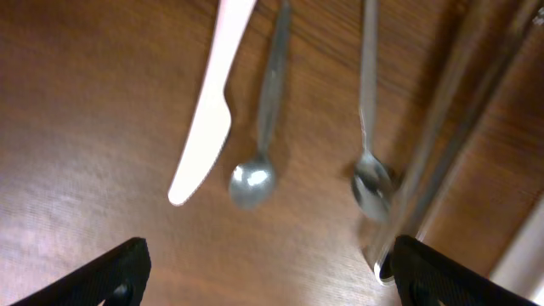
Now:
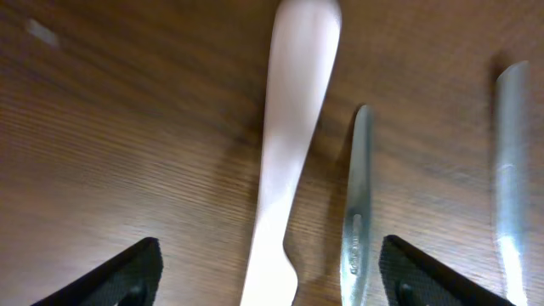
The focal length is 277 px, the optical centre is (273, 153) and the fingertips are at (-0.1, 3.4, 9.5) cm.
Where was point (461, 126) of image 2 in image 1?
[342, 25]
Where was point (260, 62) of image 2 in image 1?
out of view
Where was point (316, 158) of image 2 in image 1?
[252, 32]
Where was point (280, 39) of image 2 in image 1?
out of view
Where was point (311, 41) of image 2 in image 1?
out of view
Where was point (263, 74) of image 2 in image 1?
out of view
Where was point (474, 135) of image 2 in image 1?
[350, 32]
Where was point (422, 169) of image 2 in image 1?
[318, 50]
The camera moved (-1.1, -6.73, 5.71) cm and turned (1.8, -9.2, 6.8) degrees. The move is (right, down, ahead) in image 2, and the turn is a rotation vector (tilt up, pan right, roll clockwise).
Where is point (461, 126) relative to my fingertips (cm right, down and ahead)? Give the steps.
Match in image 1: (342, 25)
Lens distortion: small
Corrected for the turn = (342, 25) rotated by (-1.8, 9.2, -6.8) degrees = (374, 19)
Parallax in y = 19 - 126 = -107 px
Pixels from centre = 19 - 153 = -134 px
Depth = (focal length · move down - pixels from centre · move ahead) / parallax = (277 · (-6.73) - (-134) · 5.71) / (-107) = (-1864.21 - (-765.14)) / (-107) = -1099.07 / (-107) = 10.3 cm
Right of the camera = (x - centre x) · depth / focal length = (461 - 273) · 10.3 / 277 = 7.0 cm
Down from the camera = (y - centre y) · depth / focal length = (126 - 153) · 10.3 / 277 = -1.0 cm
Offset = (right, down, depth) - fingertips = (7.0, -1.0, 10.3) - (-0.1, 3.4, 9.5) = (7.1, -4.4, 0.8) cm
Between the fingers? no
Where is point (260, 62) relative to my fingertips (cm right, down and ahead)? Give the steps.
Match in image 1: out of view, so can't triangulate
Estimated depth ≈ 10.0 cm
Right of the camera = (x - centre x) · depth / focal length = (260 - 273) · 10.0 / 277 = -0.5 cm
Down from the camera = (y - centre y) · depth / focal length = (62 - 153) · 10.0 / 277 = -3.3 cm
Offset = (right, down, depth) - fingertips = (-0.5, -3.3, 10.0) - (-0.1, 3.4, 9.5) = (-0.4, -6.7, 0.5) cm
Between the fingers? no
